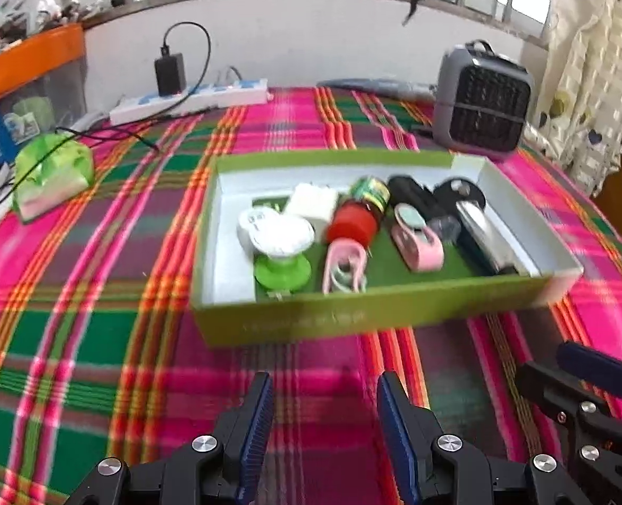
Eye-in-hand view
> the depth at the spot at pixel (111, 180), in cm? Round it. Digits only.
29
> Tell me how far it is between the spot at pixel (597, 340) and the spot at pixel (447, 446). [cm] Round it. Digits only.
20
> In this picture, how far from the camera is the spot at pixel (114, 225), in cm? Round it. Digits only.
24
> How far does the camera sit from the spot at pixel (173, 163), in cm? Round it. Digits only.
31
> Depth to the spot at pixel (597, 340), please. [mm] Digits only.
162
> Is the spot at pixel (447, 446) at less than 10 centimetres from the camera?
Yes.
